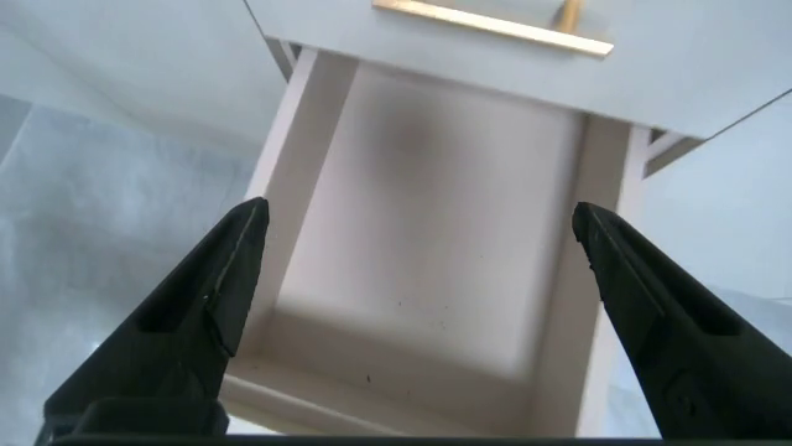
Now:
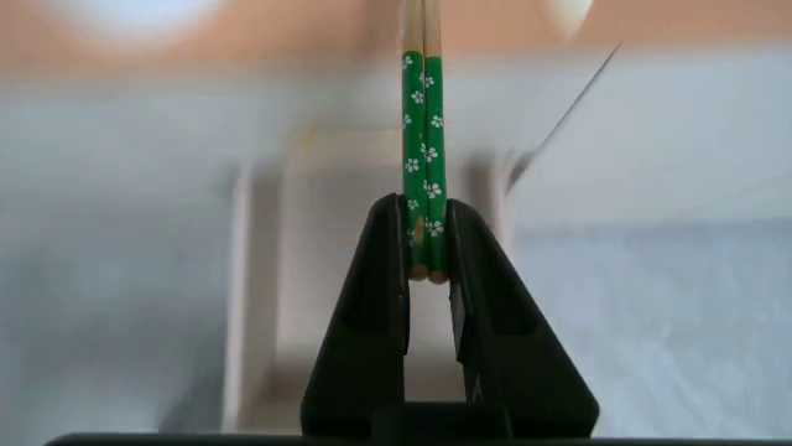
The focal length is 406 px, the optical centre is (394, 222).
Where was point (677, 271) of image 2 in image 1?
hidden
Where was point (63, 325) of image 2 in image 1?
[65, 208]
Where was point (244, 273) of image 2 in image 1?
[265, 183]
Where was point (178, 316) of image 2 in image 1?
[182, 235]
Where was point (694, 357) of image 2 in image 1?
out of view
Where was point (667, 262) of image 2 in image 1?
hidden
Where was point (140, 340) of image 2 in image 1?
[136, 248]
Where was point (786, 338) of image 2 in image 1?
out of view
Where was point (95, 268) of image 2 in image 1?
[114, 159]
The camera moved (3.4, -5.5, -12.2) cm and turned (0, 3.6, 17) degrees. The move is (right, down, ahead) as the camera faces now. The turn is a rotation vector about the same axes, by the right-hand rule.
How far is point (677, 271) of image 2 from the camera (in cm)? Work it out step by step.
Match in image 1: hidden, so can't triangulate
Depth by eye ≈ 87.8 cm
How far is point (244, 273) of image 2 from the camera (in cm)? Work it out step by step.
Match in image 1: (265, 183)
Lens distortion: small
With the camera's turn undone = (265, 183) rotated by (0, -3.6, -17) degrees = (231, 226)
Disparity in y = 226 − 273 = -47 px
Pixels from centre = 226 − 222 = 4 px
Depth = (focal length × move down − pixels from centre × move ahead) / disparity = (406 × (-5.5) − 4 × (-12.2)) / (-47) = (-2233 − (-48.8)) / (-47) = -2184.2 / (-47) = 46.5 cm
